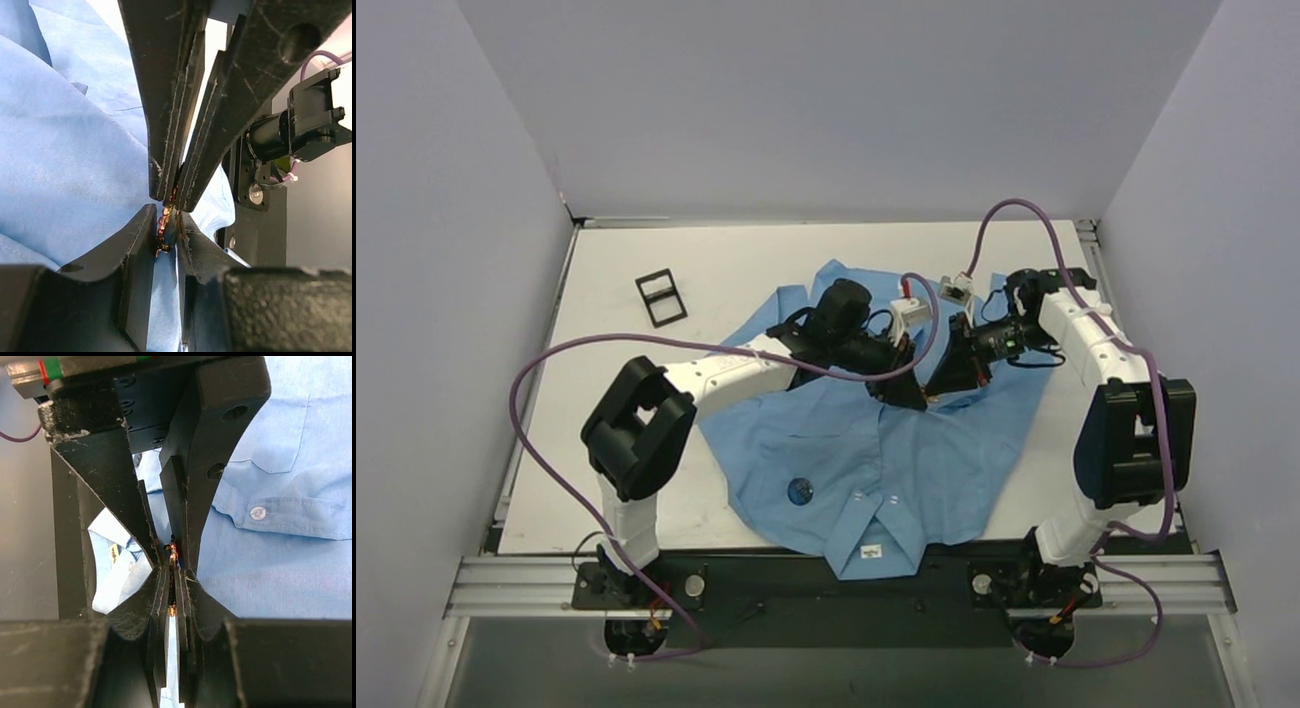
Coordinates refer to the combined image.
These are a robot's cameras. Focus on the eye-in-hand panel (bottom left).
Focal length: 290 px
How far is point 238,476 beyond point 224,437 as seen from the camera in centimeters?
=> 16
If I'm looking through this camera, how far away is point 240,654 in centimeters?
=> 3
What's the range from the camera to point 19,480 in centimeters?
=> 61
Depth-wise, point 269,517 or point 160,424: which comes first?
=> point 160,424
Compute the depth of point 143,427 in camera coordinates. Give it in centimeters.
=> 11
